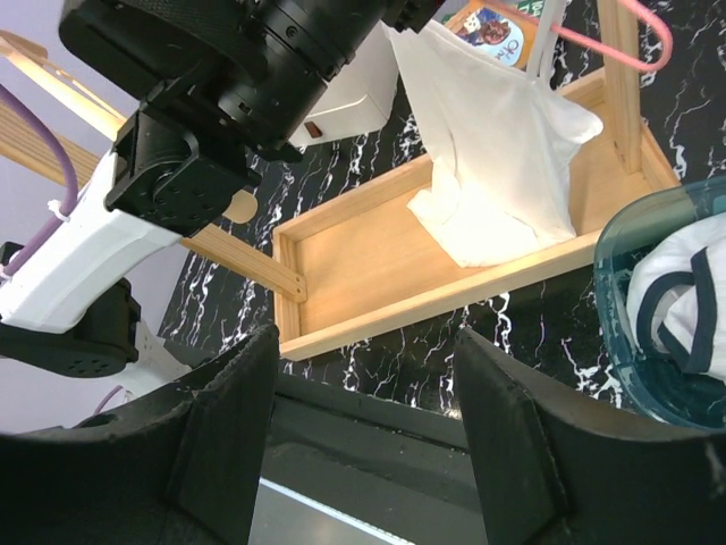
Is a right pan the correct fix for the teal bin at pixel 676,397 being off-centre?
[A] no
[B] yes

B

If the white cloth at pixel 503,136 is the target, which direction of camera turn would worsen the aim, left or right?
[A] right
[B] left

B

